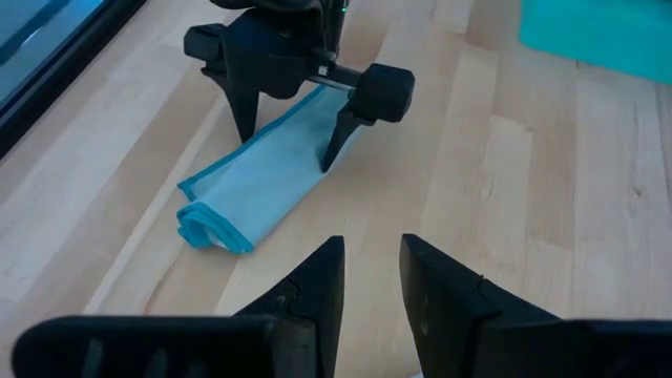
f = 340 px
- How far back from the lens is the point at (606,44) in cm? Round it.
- 40 cm
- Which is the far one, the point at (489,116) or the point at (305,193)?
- The point at (489,116)
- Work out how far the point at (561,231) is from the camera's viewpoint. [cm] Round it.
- 32 cm
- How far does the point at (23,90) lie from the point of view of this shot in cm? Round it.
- 32 cm
